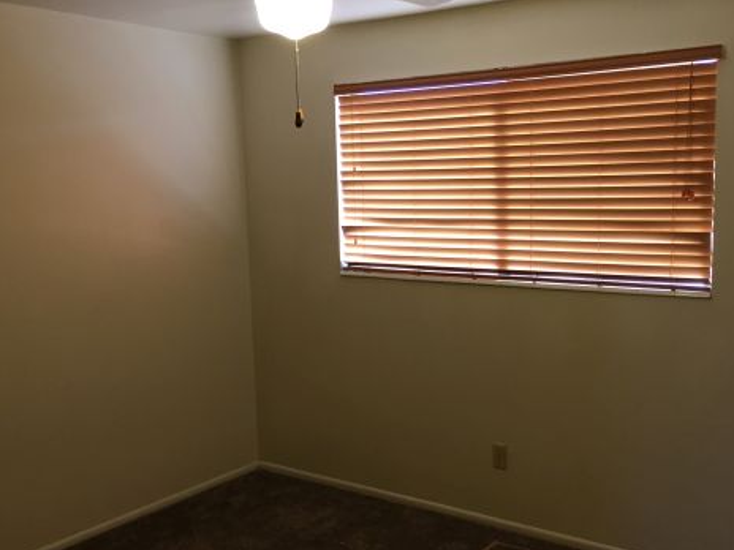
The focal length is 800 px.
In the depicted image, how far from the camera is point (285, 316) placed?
167 inches

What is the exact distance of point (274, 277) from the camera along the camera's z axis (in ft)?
14.0

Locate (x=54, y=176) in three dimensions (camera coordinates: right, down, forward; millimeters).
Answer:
(-1310, -414, 3472)

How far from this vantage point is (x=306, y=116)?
13.1 feet

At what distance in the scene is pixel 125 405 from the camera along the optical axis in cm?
380

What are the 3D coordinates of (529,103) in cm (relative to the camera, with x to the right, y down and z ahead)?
(67, -71, 330)

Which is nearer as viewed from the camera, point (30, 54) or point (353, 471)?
point (30, 54)

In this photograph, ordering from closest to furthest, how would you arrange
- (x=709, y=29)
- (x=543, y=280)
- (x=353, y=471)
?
(x=709, y=29) < (x=543, y=280) < (x=353, y=471)

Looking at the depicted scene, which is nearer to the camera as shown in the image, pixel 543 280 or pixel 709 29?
pixel 709 29

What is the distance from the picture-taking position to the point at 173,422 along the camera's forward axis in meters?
4.02

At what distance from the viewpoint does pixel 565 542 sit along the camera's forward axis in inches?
132

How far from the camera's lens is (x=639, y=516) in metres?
3.17

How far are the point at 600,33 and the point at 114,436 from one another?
275cm

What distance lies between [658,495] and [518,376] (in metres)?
0.75

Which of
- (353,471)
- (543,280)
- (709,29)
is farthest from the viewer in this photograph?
(353,471)

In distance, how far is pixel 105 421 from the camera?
371 centimetres

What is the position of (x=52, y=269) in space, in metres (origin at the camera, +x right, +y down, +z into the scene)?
(-1.33, -0.02, 3.48)

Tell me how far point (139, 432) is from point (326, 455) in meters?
0.94

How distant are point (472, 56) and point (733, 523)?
216 centimetres

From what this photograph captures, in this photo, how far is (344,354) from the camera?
4.04 meters

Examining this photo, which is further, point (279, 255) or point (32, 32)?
point (279, 255)

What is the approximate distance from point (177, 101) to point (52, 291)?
110 centimetres

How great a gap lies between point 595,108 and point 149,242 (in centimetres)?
212
